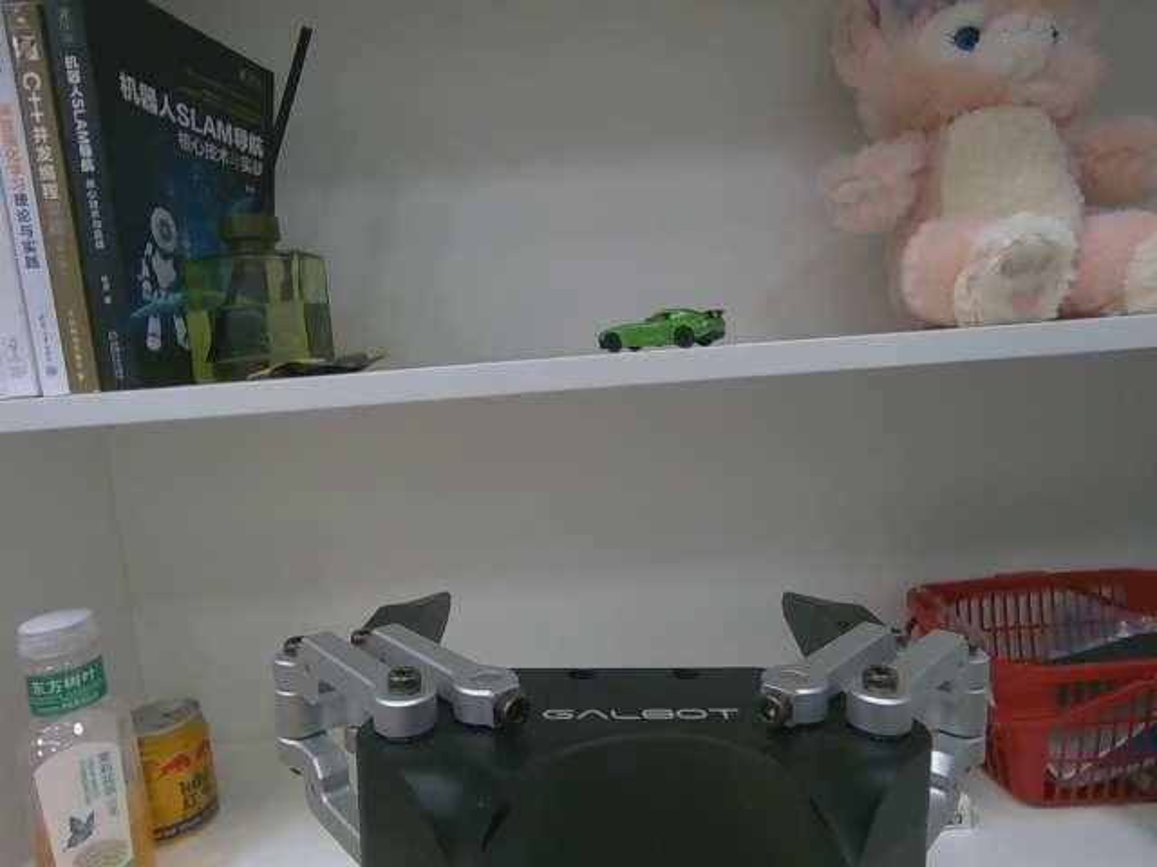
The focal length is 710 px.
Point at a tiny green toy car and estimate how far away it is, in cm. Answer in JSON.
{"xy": [680, 329], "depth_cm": 43.5}
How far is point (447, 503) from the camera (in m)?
0.650
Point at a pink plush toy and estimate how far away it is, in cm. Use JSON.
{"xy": [982, 181], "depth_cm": 47.8}
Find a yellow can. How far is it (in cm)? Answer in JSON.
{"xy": [170, 727], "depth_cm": 53.1}
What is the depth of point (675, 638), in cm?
66.2
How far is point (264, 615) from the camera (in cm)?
66.8
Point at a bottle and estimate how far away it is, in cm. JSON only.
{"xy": [82, 759], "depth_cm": 44.2}
